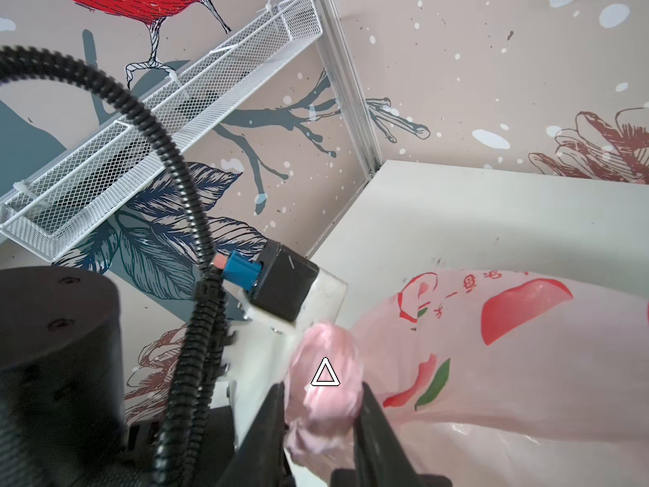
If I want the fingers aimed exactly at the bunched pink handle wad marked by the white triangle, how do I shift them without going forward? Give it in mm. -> right by 3, up by 14
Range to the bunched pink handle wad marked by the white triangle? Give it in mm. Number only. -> 86
